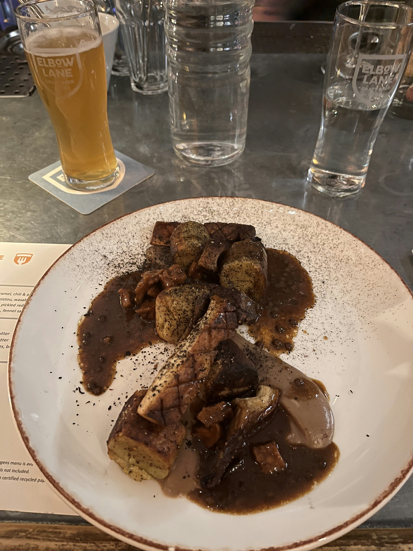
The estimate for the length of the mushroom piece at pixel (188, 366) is 0.086 meters.
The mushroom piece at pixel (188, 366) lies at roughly 0.344 meters from the camera.
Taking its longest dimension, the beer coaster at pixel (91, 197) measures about 0.123 meters.
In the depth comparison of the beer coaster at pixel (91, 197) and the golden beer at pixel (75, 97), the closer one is the golden beer.
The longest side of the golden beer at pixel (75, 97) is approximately 0.127 meters.
